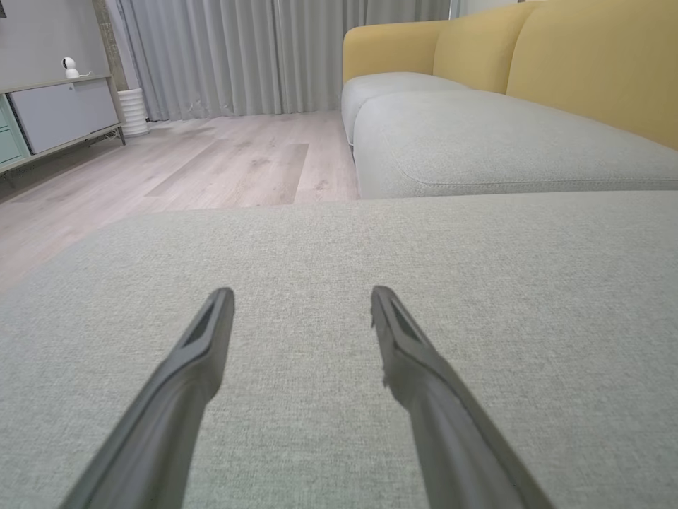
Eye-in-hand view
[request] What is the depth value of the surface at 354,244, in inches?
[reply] It's 12.2 in away.
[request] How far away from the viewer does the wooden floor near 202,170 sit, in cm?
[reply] The depth is 184.5 cm.
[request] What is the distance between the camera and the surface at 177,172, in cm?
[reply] 183.7 cm.
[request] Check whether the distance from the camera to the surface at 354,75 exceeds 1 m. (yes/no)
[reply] Yes.
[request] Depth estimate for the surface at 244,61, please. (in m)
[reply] The surface at 244,61 sits about 3.215 m away.
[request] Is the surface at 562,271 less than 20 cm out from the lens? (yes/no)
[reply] No.
